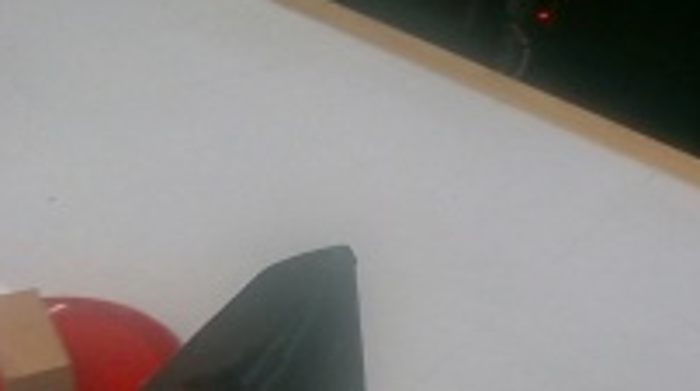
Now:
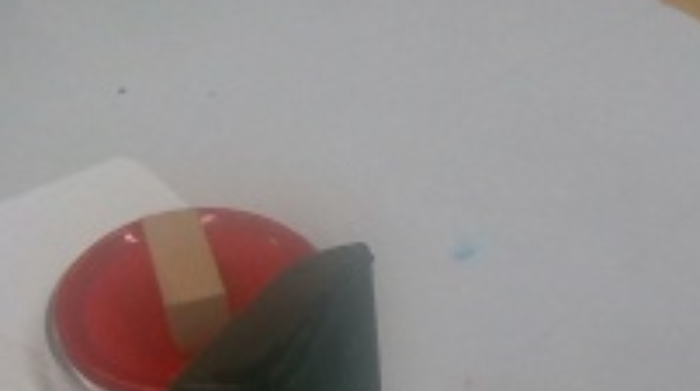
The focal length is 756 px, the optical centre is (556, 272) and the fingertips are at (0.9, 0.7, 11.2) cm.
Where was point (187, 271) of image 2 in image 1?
[29, 345]
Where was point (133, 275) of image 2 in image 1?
out of view
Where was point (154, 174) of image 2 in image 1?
out of view
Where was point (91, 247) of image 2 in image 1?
out of view
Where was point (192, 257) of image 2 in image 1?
[35, 331]
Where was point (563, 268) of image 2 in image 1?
[421, 331]
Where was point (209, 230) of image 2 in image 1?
[52, 316]
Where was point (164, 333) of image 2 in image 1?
out of view
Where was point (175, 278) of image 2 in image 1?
[15, 353]
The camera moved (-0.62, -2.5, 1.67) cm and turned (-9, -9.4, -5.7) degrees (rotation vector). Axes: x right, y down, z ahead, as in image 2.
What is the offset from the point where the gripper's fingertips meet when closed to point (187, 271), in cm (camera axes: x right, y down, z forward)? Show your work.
Same point in image 1: (29, 345)
Lens distortion: small
Without the rotation = (29, 345) rotated by (9, 9.4, 5.7) degrees = (196, 182)
Parallax in y = 182 - 271 = -89 px
Pixels from centre = 182 - 272 = -90 px
Depth = (focal length · move down - pixels from centre · move ahead) / parallax = (756 · (-2.5) - (-90) · 1.67) / (-89) = (-1890 - (-150.3)) / (-89) = -1739.7 / (-89) = 19.5 cm
Right of the camera = (x - centre x) · depth / focal length = (187 - 556) · 19.5 / 756 = -9.5 cm
Down from the camera = (y - centre y) · depth / focal length = (271 - 272) · 19.5 / 756 = 0.0 cm
Offset = (right, down, depth) - fingertips = (-9.5, 0.0, 19.5) - (0.9, 0.7, 11.2) = (-10.4, -0.7, 8.3) cm
Between the fingers? no
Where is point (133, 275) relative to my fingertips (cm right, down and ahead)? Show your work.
Same point in image 1: out of view, so can't triangulate
Depth by eye ≈ 22.6 cm
Right of the camera = (x - centre x) · depth / focal length = (133 - 556) · 22.6 / 756 = -12.6 cm
Down from the camera = (y - centre y) · depth / focal length = (275 - 272) · 22.6 / 756 = 0.1 cm
Offset = (right, down, depth) - fingertips = (-12.6, 0.1, 22.6) - (0.9, 0.7, 11.2) = (-13.5, -0.6, 11.4) cm
Between the fingers? no
